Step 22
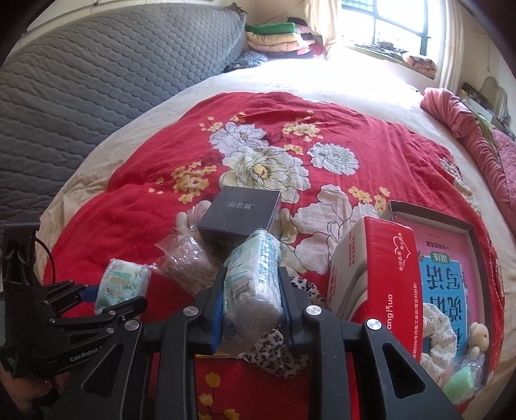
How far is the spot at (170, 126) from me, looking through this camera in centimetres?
about 46.6 cm
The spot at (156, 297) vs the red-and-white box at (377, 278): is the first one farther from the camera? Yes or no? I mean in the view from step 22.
yes
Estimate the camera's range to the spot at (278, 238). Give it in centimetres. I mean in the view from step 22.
about 25.7 cm
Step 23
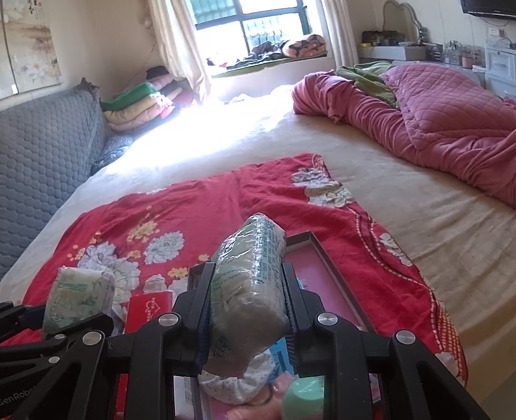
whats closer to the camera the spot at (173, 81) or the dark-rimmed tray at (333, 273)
the dark-rimmed tray at (333, 273)
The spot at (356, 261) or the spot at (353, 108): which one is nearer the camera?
the spot at (356, 261)
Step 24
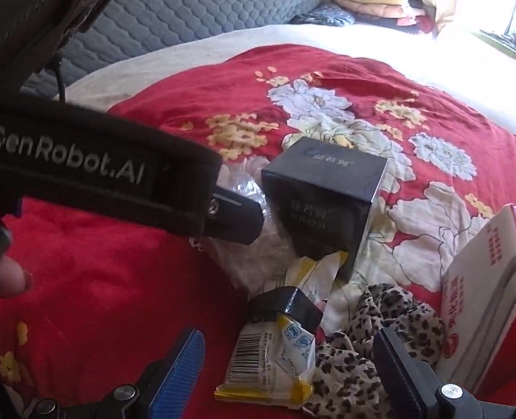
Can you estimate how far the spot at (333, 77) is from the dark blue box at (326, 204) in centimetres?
about 42.8 cm
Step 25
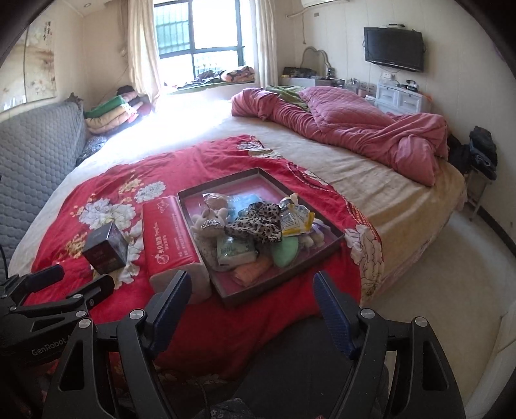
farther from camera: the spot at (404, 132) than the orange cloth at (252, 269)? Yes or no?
yes
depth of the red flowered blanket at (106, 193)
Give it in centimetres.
about 56.5 cm
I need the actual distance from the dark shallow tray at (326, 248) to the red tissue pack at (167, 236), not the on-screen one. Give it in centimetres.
about 24.1 cm
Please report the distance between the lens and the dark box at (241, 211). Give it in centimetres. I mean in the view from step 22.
about 21.2 cm
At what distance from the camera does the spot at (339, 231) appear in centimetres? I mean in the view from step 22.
about 25.2 cm
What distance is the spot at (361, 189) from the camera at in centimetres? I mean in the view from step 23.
about 57.5 cm
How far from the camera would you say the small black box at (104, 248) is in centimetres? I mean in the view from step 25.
about 29.9 cm
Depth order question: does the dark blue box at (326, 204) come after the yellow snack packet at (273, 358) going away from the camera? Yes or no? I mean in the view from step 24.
yes
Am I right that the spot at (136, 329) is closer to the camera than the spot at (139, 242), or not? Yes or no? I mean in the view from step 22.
yes
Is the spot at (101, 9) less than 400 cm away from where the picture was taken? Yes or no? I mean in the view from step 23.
yes
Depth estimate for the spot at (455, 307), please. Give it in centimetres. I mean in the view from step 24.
about 15.0 cm
